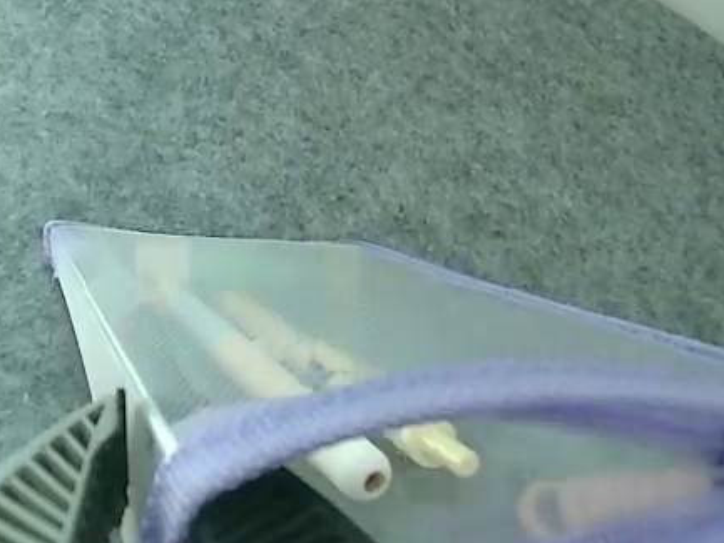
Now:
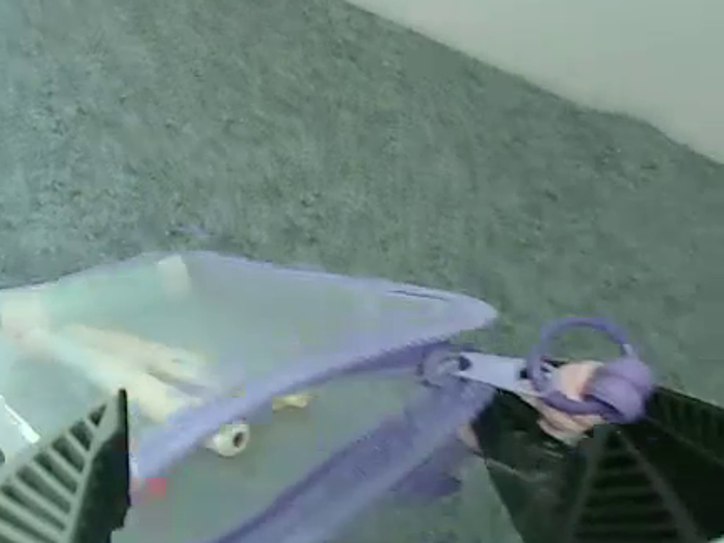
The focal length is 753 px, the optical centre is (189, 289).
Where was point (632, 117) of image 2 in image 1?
out of view
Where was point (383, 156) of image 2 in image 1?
[597, 146]
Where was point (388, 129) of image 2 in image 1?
[608, 115]
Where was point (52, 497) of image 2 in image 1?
on the gripper
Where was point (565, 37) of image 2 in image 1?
out of view
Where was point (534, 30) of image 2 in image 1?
out of view
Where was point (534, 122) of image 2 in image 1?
out of view
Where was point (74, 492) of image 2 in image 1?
on the gripper
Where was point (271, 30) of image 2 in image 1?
out of view
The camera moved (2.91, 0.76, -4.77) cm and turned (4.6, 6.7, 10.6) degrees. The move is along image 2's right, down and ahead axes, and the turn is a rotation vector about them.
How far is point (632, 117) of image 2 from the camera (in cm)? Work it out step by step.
Same point in image 1: out of view, so can't triangulate
Estimated depth ≈ 55.0 cm
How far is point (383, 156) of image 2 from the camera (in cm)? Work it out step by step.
Same point in image 1: (597, 146)
Lens distortion: small
Corrected for the turn = (597, 146) rotated by (-4.6, -6.7, -10.6) degrees = (460, 153)
Parallax in x = 460 - 383 = 77 px
Pixels from centre = 460 - 189 = 271 px
Depth = (focal length × move right - pixels from centre × move ahead) / parallax = (753 × 2.91 - 271 × (-4.77)) / 77 = (2191.23 - (-1292.67)) / 77 = 3483.9 / 77 = 45.2 cm
